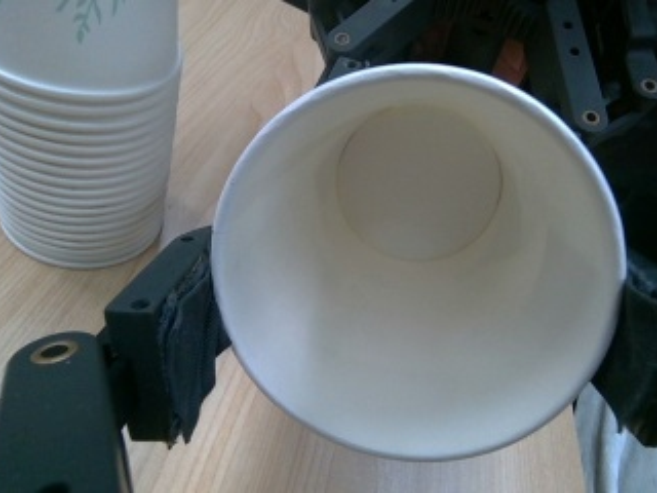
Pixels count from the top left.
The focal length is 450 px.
Let me know the depth of the spot at (187, 136).
A. 559 millimetres
B. 147 millimetres
C. 287 millimetres
D. 75 millimetres
C.
From the camera, how far is the spot at (150, 196)?
A. 93 millimetres
B. 199 millimetres
B.
Is the spot at (323, 272) more in the foreground than the spot at (214, 300)?
A. No
B. Yes
A.
Tell me the distance between the spot at (150, 196) and the spot at (187, 136).
A. 23 millimetres
B. 49 millimetres
C. 101 millimetres
D. 210 millimetres
C.
The spot at (60, 120) to the spot at (274, 467), how far?
A. 329 millimetres
B. 719 millimetres
C. 150 millimetres
C.
How far does the spot at (60, 120) lie from the point of view of this shot?
A. 255 millimetres
B. 441 millimetres
C. 147 millimetres
D. 85 millimetres
C.
